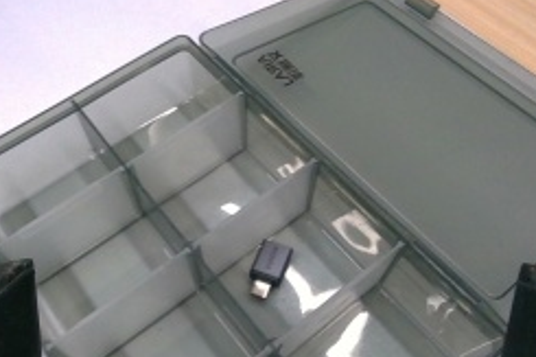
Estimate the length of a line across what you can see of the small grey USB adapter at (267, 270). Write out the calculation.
Physical size ≈ 2.5 cm
Edges: (256, 296), (279, 244)
Size in the image = √((279 − 256)² + (296 − 244)²) = 57 px
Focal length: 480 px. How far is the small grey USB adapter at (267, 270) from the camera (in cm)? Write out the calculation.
Depth = focal length × physical size / size in the image = 480 × 2.5 / 57 = 21.1 cm
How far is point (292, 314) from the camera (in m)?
0.208
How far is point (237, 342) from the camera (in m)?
0.204
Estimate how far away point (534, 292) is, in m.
0.078
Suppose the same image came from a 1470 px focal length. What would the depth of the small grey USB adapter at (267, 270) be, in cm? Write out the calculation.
Depth = focal length × physical size / size in the image = 1470 × 2.5 / 57 = 64.5 cm
